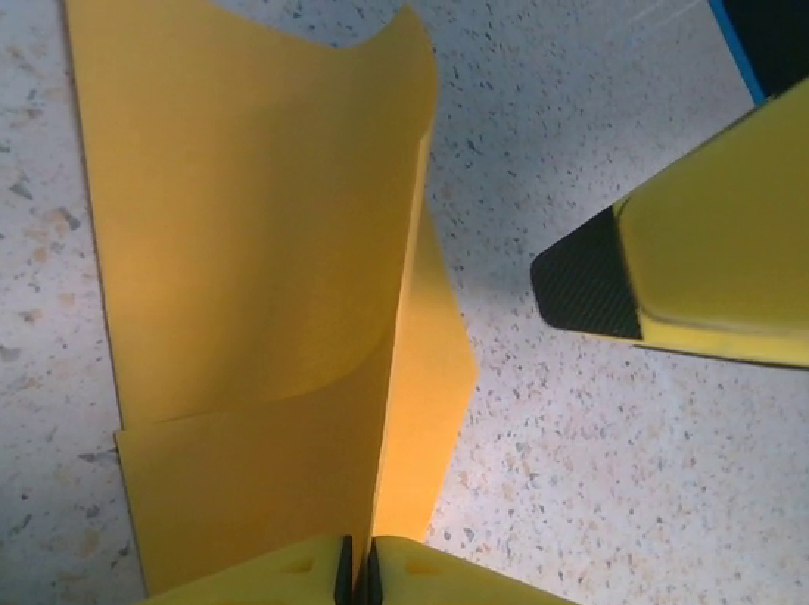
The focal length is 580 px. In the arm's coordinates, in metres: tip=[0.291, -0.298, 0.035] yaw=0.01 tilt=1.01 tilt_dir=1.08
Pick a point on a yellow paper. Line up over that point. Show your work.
Yellow paper: pixel (258, 155)
Where the gripper would land: (359, 563)
Error right in the picture ≈ -0.014 m
Error up in the picture ≈ 0.089 m
Picture right, in the arm's axes = (cos(yaw), sin(yaw)) = (cos(0.01), sin(0.01)) = (1.000, 0.010)
Picture up, in the arm's axes = (-sin(yaw), cos(yaw)) = (-0.010, 1.000)
Move = error right × picture right + error up × picture up = -0.014 × (1.000, 0.010) + 0.089 × (-0.010, 1.000) = (-0.015, 0.089) m
Target = tip + move = (0.291, -0.298) + (-0.015, 0.089) = (0.276, -0.209) m
Length of the move = √((-0.015)² + 0.089²) = 0.090 m
Already lined up (within 0.02 m)? 0.090 ≥ 0.02, so no
